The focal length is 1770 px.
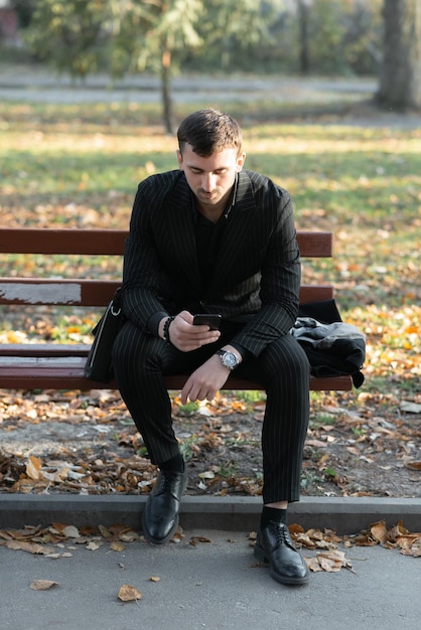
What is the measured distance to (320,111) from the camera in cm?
3482

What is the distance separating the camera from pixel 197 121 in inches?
252

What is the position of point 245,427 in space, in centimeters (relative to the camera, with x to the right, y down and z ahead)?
(17, 54, 853)

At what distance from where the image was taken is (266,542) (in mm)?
6386

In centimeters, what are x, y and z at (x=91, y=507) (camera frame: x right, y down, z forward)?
(-46, 75, 685)

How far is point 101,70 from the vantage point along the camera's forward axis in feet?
178

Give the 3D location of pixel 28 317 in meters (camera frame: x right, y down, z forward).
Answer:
(-1.19, 0.02, 11.64)

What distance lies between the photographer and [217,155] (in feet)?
21.0

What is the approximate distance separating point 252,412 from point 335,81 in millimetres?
45494

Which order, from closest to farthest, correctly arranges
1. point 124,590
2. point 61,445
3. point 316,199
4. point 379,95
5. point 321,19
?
point 124,590
point 61,445
point 316,199
point 379,95
point 321,19

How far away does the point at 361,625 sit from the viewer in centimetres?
578

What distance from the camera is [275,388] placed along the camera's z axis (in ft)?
21.2

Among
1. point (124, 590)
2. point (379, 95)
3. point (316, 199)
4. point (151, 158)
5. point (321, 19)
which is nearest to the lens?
point (124, 590)

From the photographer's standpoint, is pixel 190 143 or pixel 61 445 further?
pixel 61 445

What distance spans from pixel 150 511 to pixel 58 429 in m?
1.77

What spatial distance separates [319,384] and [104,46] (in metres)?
22.7

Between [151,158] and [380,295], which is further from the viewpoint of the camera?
[151,158]

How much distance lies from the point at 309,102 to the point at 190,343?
32662 mm

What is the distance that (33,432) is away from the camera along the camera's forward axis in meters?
8.35

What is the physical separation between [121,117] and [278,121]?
115 inches

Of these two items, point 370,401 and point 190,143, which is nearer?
point 190,143

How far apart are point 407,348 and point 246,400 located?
1745 millimetres

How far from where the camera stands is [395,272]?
13.8 meters
